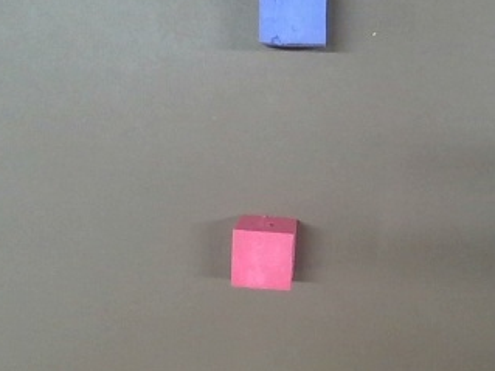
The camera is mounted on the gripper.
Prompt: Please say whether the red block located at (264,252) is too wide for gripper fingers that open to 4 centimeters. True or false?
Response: true

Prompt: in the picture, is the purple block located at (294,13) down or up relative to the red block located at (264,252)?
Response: up

